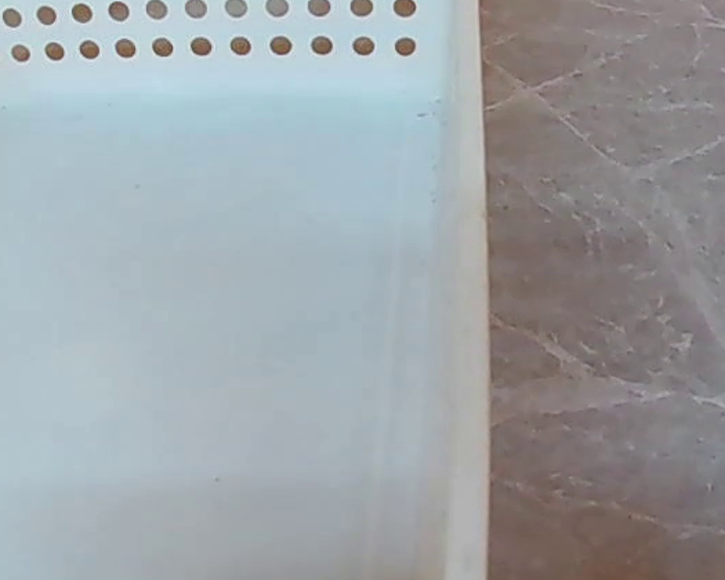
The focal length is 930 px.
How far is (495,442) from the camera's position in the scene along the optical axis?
231 mm

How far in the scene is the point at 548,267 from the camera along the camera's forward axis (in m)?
0.271

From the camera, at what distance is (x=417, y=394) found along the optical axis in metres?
0.238

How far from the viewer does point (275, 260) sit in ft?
0.901

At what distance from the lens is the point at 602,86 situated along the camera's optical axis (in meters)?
0.332

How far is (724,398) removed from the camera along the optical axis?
0.236m

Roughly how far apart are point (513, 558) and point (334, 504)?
44mm

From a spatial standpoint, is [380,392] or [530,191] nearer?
[380,392]

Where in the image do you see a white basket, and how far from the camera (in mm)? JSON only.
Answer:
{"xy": [196, 29], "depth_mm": 314}

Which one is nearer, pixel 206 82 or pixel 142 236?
pixel 142 236

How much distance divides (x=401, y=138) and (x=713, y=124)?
0.115 m

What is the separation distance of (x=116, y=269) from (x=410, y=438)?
106mm

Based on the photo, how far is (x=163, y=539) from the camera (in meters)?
0.214

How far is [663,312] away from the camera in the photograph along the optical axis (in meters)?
0.256

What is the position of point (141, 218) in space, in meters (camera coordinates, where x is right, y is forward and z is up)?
(-0.070, 0.289, 0.022)

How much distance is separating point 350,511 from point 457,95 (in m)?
0.100

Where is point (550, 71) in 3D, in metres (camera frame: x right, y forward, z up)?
(0.071, 0.340, 0.082)

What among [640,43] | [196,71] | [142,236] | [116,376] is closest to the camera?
[116,376]
